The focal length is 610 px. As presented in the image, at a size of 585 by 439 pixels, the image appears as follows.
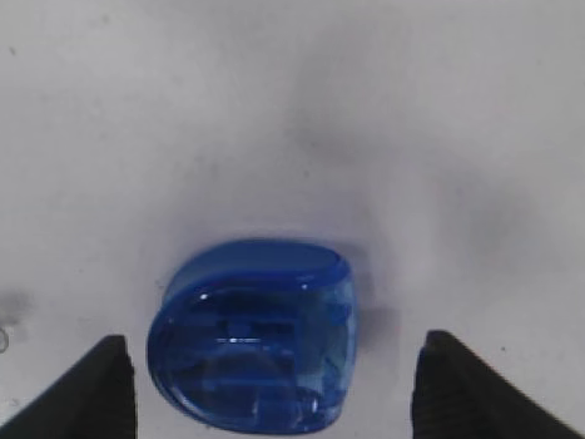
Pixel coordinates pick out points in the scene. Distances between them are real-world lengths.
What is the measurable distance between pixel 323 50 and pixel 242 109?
0.062 feet

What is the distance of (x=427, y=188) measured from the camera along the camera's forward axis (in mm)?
124

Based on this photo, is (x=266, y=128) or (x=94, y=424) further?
(x=266, y=128)

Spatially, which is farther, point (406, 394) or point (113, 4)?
point (406, 394)

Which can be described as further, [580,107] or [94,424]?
[580,107]

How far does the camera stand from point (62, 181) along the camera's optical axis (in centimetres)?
12.3

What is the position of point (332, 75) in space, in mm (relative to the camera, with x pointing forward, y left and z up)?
(117, -8, 27)

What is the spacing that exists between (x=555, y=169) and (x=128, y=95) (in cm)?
8.4

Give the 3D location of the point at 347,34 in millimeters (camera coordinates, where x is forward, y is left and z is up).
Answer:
(114, -10, 34)

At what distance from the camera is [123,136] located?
0.394 feet

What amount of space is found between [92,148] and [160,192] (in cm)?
1.6

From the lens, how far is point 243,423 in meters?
0.122

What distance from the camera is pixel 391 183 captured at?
4.87 inches

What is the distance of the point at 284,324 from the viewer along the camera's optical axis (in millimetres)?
116

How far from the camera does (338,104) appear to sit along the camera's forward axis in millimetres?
118

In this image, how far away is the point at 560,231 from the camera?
127 millimetres

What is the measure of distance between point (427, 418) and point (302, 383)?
0.025 meters

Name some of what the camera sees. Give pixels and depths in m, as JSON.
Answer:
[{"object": "blue pencil sharpener", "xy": [254, 336], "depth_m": 0.117}]
